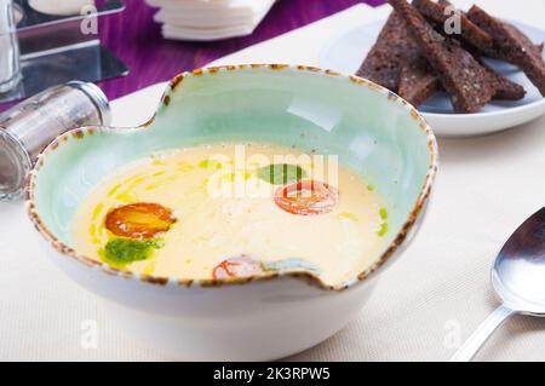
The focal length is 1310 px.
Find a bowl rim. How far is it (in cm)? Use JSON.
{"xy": [269, 275], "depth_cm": 47.5}
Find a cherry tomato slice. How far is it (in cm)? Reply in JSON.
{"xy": [139, 220], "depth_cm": 56.5}
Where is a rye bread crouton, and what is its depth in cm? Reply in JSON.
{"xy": [418, 81], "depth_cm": 71.1}
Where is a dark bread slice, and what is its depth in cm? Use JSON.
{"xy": [399, 63], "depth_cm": 73.9}
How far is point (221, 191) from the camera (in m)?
0.584
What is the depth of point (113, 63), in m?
0.833
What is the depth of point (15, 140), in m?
0.649
